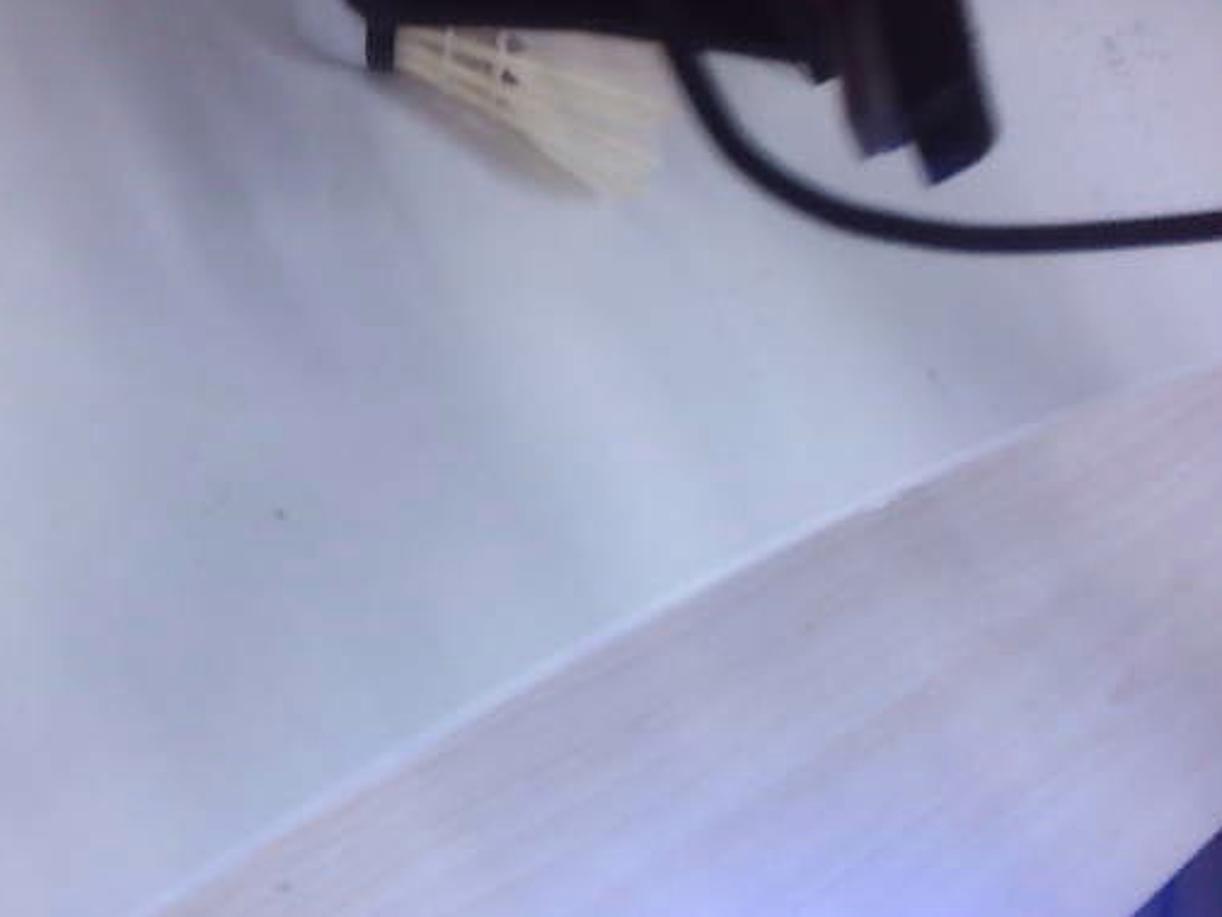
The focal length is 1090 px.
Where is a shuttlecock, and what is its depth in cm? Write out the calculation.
Location: (589, 97)
Opposite edges: (329, 56), (661, 126)
Size in the image = √((661 − 329)² + (126 − 56)²) = 339 px
Physical size ≈ 8.8 cm
Distance from the camera = focal length × physical size ÷ size in the image = 1090 × 8.8 ÷ 339 = 28.3 cm
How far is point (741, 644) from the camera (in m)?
0.32
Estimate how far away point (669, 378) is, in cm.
26.8
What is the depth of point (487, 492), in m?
0.24
